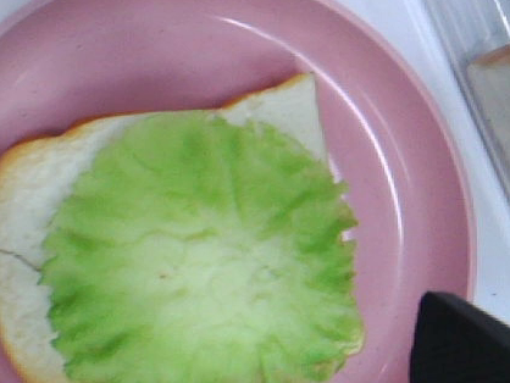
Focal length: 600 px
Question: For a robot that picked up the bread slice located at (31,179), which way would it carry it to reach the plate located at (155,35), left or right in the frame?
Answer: Right.

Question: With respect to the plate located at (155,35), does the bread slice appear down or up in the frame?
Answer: Down.

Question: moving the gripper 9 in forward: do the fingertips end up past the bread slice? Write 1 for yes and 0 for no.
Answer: 1

